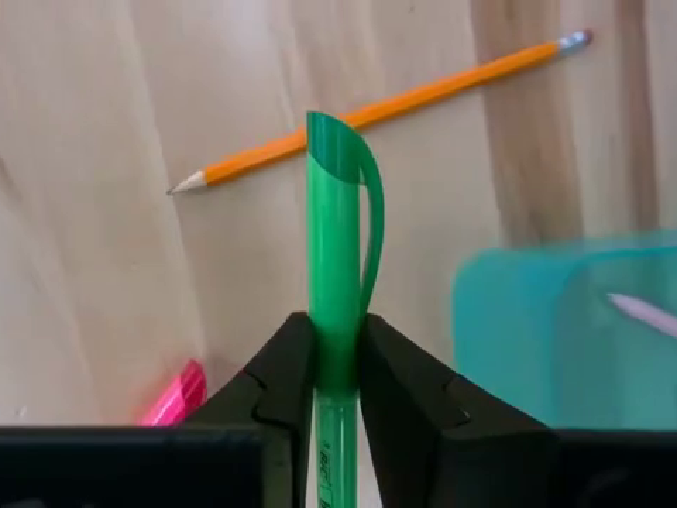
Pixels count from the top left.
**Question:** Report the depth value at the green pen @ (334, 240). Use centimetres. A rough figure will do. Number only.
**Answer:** 9

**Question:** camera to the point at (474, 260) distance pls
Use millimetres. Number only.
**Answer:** 207

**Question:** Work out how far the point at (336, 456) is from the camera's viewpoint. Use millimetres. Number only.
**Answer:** 95

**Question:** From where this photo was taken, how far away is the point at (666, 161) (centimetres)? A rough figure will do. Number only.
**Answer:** 23

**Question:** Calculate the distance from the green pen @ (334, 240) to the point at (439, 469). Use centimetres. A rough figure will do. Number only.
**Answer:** 5

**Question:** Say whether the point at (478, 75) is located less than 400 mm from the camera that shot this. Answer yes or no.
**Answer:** Yes

